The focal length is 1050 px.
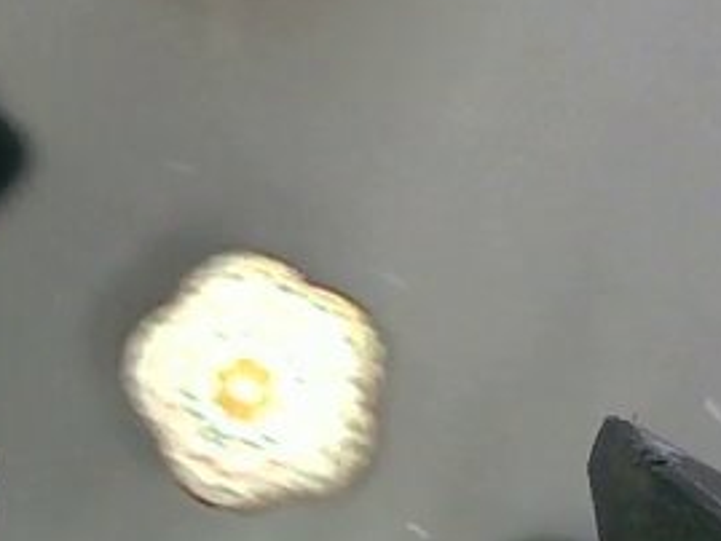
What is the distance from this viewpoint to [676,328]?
50.2 cm

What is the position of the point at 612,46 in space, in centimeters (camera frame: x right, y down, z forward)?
(12.1, -10.8, 52.1)

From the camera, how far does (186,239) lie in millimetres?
431

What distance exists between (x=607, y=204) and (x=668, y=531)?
395 mm

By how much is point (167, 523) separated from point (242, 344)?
0.253 ft

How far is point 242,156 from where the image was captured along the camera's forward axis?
447 mm

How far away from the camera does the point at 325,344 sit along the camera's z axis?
16.24 inches

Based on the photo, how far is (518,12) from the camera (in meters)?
0.507

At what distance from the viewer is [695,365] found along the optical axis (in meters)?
0.502

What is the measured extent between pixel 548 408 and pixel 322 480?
0.413 feet

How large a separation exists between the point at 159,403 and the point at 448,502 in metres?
0.140

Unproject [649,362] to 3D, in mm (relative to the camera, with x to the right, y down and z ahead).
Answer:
(133, 43, 494)

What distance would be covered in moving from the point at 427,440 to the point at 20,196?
0.198 meters

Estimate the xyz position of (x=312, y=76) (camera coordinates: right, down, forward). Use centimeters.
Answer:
(-2.2, -8.5, 46.5)

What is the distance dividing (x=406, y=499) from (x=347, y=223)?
4.75 inches

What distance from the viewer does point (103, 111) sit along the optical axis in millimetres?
430

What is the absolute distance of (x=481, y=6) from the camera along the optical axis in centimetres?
50.1

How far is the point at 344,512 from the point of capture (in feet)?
1.415
